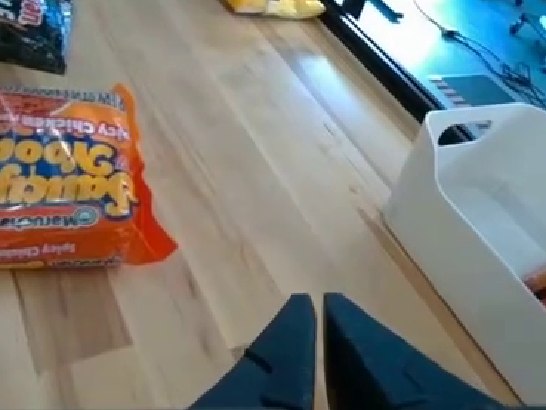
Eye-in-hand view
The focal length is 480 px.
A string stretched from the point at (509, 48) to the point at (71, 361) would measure 3.63 m.
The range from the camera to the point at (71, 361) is 0.22 m.
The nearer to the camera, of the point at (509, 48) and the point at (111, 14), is the point at (111, 14).
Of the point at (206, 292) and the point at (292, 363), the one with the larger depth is the point at (206, 292).
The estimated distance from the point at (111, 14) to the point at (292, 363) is 0.44 m.
